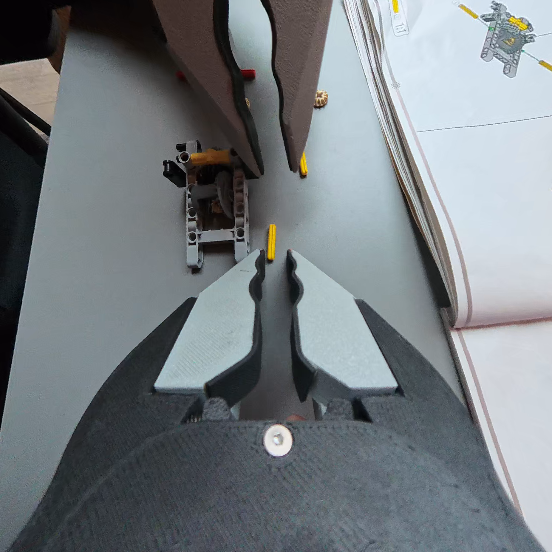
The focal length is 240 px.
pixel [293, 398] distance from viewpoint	5 inches
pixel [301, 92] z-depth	4 inches
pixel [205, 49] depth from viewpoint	4 inches
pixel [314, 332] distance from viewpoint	3 inches
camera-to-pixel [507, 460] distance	5 inches
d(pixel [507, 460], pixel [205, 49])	9 inches
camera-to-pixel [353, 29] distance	7 inches
